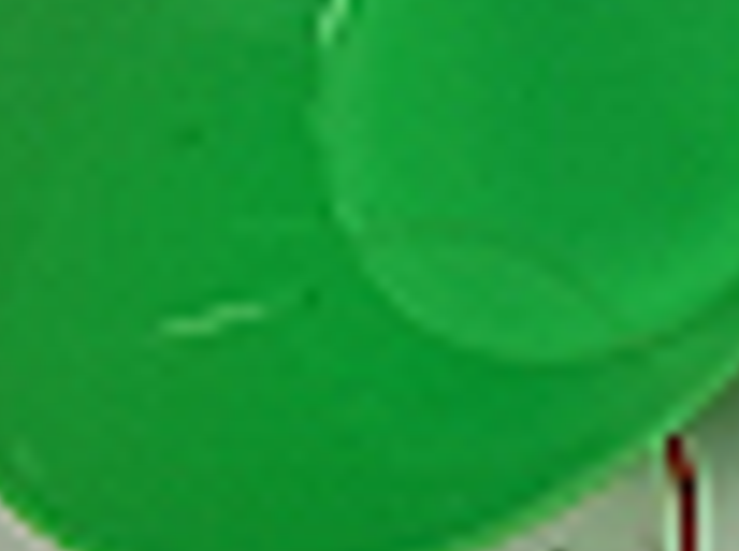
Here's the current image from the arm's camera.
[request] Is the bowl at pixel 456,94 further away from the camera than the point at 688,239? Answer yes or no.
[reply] Yes
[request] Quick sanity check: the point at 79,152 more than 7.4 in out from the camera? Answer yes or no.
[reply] Yes
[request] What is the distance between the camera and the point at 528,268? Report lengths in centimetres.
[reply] 23.7
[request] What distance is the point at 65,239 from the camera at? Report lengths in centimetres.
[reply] 25.1
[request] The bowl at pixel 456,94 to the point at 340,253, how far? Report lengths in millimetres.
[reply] 39
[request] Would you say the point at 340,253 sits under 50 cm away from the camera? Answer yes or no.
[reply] Yes
